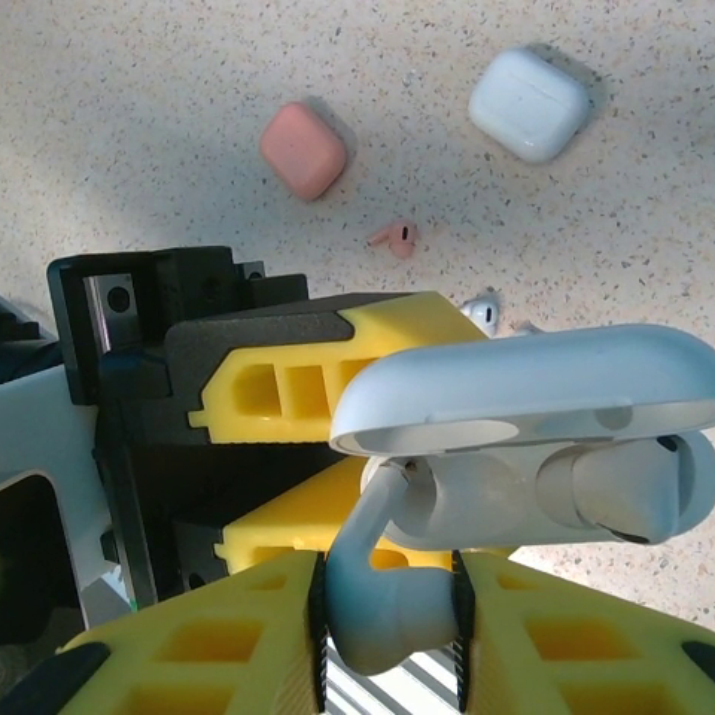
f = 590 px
Which way the white charging case at (544, 391) moves to reach the pink case at (306, 149), left or right in the image: left.
With respect to the white charging case at (544, 391), the pinkish-red earbud is positioned to the left in the frame.
Pushing the pink case at (306, 149) to the white charging case at (544, 391) moves it, in depth from the camera, closer
